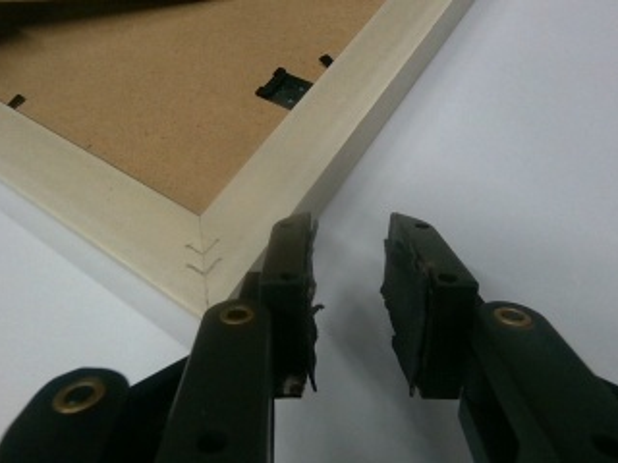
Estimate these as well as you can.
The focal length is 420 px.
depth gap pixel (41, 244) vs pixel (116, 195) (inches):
1.0
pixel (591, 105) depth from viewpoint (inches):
6.0
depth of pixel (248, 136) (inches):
5.4
